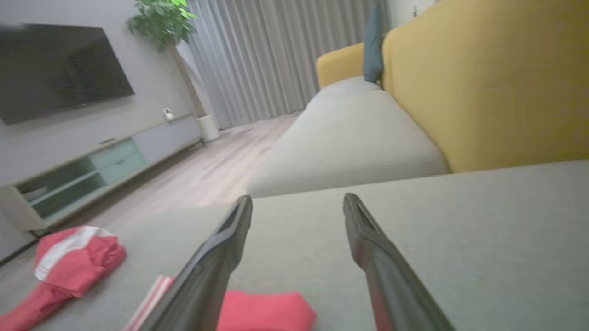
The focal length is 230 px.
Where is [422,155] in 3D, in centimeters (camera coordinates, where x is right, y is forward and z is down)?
(31.0, 54.8, -7.0)

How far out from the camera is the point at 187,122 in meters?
2.945

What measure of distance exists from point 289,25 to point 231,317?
387.5cm

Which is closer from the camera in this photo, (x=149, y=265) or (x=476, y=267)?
(x=476, y=267)

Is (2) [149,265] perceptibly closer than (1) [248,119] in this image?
Yes

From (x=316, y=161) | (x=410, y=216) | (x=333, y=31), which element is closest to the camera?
(x=410, y=216)

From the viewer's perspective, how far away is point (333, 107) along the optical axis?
1205 millimetres

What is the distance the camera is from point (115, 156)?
6.653 feet

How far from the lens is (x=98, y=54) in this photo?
2.201 meters

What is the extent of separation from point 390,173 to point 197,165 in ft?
7.389

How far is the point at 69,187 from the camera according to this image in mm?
1777

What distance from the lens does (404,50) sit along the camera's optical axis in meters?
0.935

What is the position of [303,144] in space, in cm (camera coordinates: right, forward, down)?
(3.0, 75.7, -13.2)

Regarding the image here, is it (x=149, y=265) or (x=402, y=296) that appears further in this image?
(x=149, y=265)

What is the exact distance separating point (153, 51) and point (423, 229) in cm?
381.9

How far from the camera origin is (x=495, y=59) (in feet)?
1.211

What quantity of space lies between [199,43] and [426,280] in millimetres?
4452

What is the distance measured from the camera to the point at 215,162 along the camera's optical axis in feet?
7.561

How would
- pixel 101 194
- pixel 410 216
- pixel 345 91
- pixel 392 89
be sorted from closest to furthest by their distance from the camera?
1. pixel 410 216
2. pixel 392 89
3. pixel 345 91
4. pixel 101 194

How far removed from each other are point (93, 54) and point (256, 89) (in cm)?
214.8

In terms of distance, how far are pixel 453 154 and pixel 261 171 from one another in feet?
1.678

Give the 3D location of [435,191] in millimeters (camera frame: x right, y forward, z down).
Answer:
(209, 334, 11)

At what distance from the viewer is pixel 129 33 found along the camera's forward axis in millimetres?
2616
